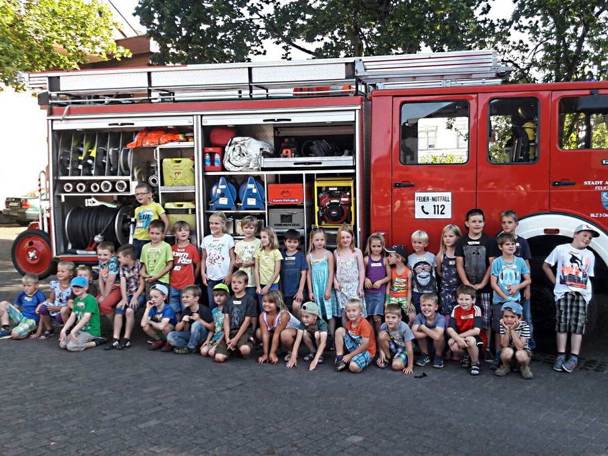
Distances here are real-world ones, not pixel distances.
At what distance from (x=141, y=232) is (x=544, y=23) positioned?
10.2 m

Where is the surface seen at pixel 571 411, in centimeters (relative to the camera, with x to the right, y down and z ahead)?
(213, 146, 471)

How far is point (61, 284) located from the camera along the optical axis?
24.1 ft

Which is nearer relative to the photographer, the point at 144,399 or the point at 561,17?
the point at 144,399

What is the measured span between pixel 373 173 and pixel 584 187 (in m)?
2.22

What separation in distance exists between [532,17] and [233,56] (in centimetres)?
681

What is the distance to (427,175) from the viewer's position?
6.55 meters

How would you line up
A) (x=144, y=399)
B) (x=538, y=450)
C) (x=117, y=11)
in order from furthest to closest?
(x=117, y=11)
(x=144, y=399)
(x=538, y=450)

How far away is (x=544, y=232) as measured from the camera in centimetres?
620

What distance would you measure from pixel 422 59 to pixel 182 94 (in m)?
3.02

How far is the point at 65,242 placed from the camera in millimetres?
8204

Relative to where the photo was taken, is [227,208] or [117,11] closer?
[227,208]

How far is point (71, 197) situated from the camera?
835 centimetres

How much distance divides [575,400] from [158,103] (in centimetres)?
569

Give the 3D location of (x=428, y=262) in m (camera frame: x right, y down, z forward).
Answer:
(1.31, 0.36, 6.31)

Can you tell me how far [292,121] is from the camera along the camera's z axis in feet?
23.1

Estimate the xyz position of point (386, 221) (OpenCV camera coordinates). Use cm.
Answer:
(92, -7, 670)

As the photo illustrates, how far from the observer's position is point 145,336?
7.50 metres

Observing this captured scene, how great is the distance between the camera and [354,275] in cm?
646

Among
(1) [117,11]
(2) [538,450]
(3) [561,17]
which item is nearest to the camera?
(2) [538,450]

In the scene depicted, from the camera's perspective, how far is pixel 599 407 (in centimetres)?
479

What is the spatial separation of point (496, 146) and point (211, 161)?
3349 mm
